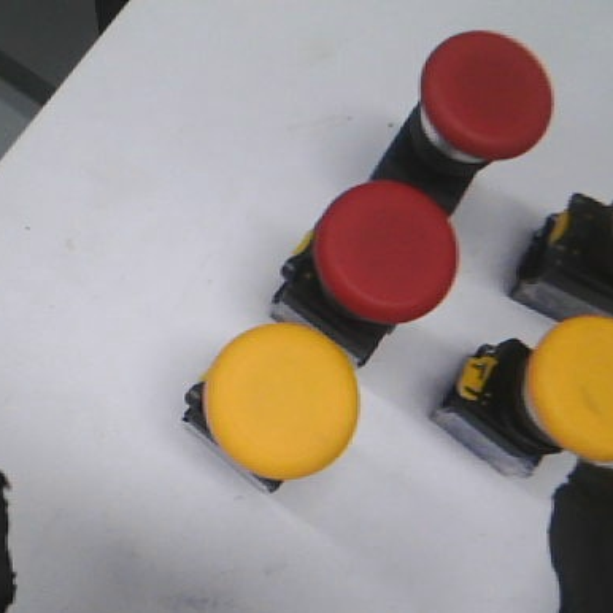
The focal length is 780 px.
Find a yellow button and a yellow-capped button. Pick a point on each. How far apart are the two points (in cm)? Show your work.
Yellow button: at (281, 388), depth ≈ 18.8 cm
Yellow-capped button: at (596, 377), depth ≈ 20.3 cm
Offset across the image ≈ 8.2 cm
Depth offset = 20.3 − 18.8 = 1.5 cm
Straight-line distance = √(offset across the image² + depth offset²) = √(8.2² + 1.5²) = 8.3 cm
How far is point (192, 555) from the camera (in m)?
0.250
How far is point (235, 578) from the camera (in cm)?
25.0
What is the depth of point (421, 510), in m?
0.263
